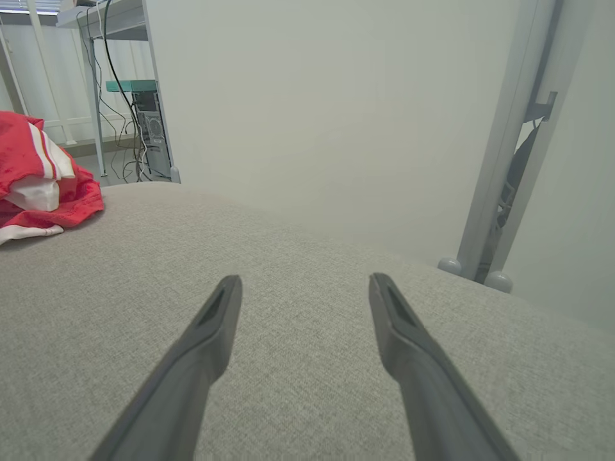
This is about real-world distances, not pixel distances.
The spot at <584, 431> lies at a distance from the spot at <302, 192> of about 63.3 centimetres.
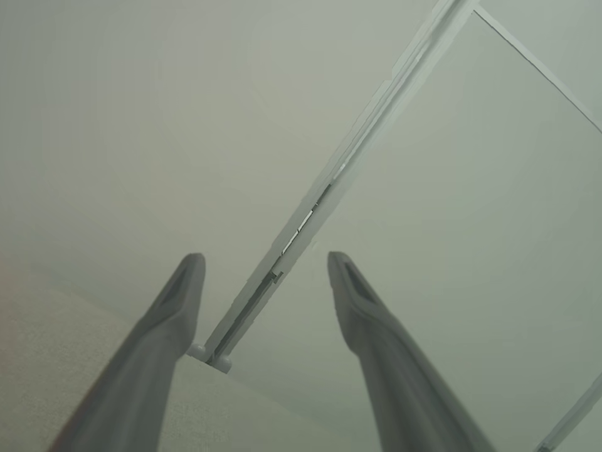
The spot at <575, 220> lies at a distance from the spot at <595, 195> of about 8.1 centimetres.
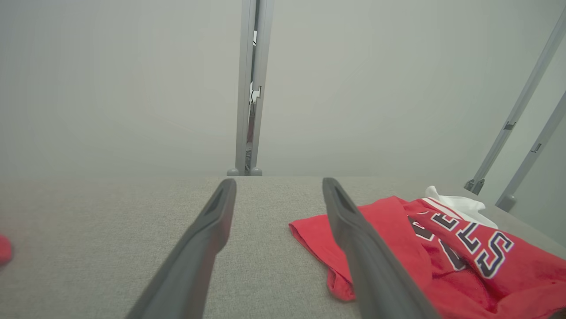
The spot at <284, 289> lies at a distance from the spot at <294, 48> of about 57.6 centimetres.
